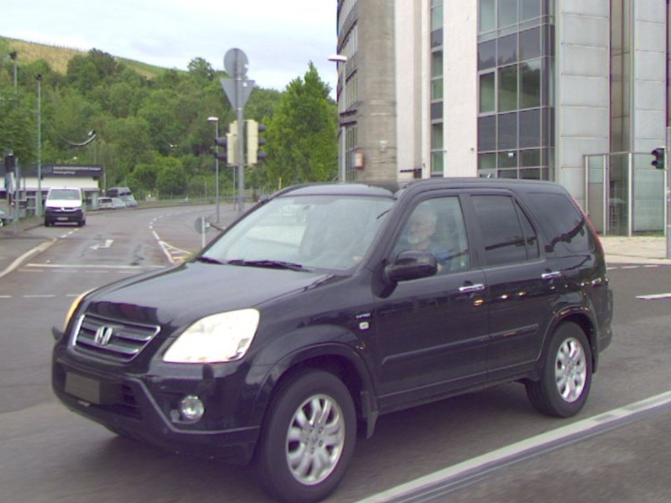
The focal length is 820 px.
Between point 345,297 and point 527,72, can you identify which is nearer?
point 345,297

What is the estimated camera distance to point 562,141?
32462mm

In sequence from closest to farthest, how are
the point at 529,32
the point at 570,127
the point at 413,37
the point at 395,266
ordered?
the point at 395,266, the point at 570,127, the point at 529,32, the point at 413,37

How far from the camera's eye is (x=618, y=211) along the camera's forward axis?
3567cm

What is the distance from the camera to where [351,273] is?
14.9 feet

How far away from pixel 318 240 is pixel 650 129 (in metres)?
31.0

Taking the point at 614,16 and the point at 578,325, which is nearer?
the point at 578,325

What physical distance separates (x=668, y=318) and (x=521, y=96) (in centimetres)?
2555

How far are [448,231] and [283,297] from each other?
1.69m

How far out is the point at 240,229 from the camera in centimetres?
582

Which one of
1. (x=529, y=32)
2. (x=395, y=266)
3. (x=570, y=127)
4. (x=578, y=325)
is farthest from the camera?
(x=529, y=32)

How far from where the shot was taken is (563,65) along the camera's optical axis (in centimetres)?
3221

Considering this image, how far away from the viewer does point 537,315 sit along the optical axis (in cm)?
567

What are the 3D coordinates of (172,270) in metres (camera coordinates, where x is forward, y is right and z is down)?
(5.20, -1.06, 0.12)

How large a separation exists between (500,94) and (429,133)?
18.0 ft

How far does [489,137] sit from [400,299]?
33.5 m

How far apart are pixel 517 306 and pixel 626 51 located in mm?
31841

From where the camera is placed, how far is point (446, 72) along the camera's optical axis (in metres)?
39.7

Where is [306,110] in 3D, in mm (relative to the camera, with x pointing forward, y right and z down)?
(43694, -1589, -7340)

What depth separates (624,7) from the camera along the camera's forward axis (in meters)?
34.4

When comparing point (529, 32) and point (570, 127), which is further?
point (529, 32)

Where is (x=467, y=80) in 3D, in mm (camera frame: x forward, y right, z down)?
(38321, 5998, -7666)

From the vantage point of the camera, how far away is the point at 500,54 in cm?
3629
